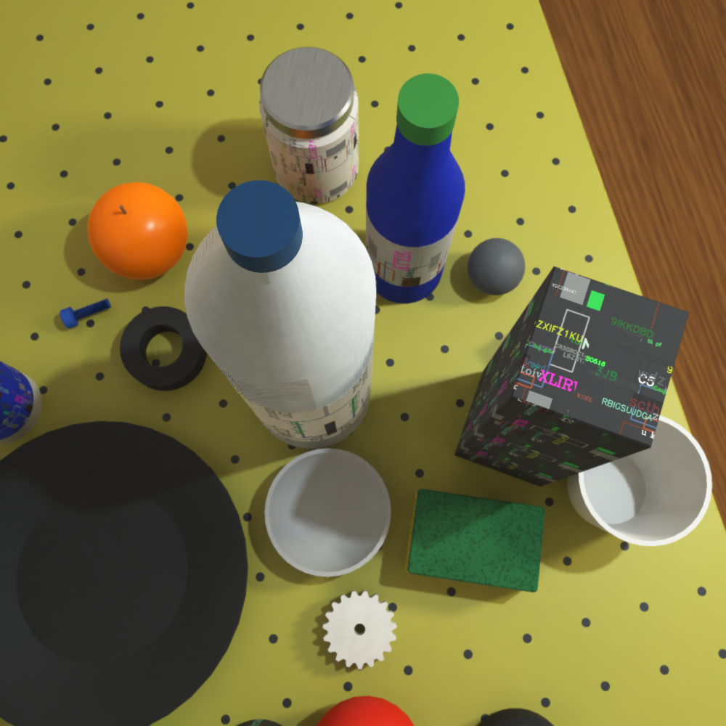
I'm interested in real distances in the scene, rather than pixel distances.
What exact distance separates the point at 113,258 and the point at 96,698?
11.86 inches

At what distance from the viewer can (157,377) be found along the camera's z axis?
0.565 meters

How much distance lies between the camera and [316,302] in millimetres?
319

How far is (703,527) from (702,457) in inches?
3.65

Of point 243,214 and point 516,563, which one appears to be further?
point 516,563

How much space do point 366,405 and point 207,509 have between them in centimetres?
13.4

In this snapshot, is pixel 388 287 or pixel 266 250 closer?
pixel 266 250

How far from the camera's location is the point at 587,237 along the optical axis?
611 mm

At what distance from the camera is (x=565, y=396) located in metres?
0.353

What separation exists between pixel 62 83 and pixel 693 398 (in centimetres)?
104.9

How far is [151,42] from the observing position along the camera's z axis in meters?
0.652

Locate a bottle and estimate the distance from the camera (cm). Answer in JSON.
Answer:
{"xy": [415, 193], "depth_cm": 43.8}

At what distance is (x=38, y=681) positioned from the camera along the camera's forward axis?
524 millimetres

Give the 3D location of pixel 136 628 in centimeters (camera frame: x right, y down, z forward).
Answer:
(-15.7, 18.4, 53.9)

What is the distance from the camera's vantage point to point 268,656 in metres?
0.539

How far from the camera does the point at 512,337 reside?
1.459 ft

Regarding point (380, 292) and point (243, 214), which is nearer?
point (243, 214)

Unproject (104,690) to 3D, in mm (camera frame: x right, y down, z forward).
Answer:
(-174, 221, 524)

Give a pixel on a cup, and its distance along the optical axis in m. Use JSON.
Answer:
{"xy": [647, 490], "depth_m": 0.559}
